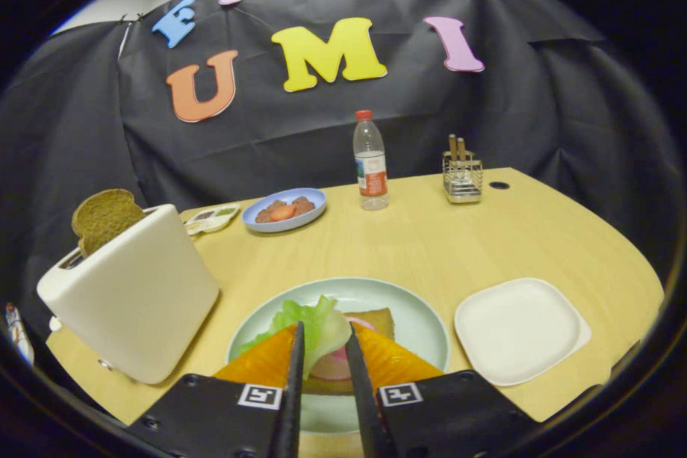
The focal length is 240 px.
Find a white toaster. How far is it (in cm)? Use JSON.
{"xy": [142, 270], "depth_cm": 17.5}
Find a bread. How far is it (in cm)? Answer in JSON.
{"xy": [318, 386], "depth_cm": 13.6}
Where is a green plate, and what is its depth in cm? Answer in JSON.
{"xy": [364, 294], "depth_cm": 25.6}
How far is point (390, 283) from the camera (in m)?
0.245
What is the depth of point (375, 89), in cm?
68.7
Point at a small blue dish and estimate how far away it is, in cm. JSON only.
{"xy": [288, 196], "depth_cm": 66.4}
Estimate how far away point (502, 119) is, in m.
0.653
